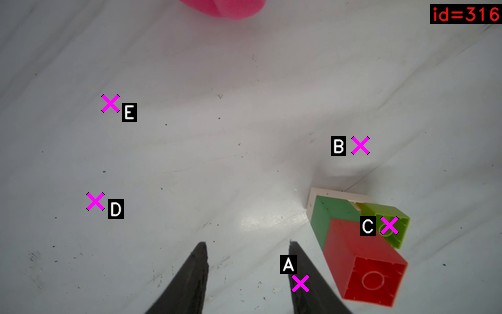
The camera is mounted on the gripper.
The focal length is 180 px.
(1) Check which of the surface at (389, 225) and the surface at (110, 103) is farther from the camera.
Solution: Farther: the surface at (110, 103)
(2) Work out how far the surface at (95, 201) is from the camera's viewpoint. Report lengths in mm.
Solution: It's 225 mm away.
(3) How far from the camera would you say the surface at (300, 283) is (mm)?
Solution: I'd say 74 mm.
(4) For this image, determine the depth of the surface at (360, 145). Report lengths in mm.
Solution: I'd say 184 mm.
